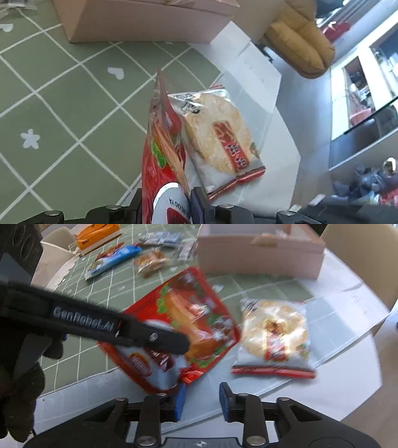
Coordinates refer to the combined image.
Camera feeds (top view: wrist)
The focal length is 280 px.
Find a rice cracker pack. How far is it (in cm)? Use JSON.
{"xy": [218, 137], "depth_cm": 24.1}
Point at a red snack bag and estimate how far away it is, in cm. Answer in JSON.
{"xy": [163, 172], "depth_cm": 12.9}
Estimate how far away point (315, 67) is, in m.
1.754
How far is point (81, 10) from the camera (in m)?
0.205
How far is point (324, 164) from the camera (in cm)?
212.9
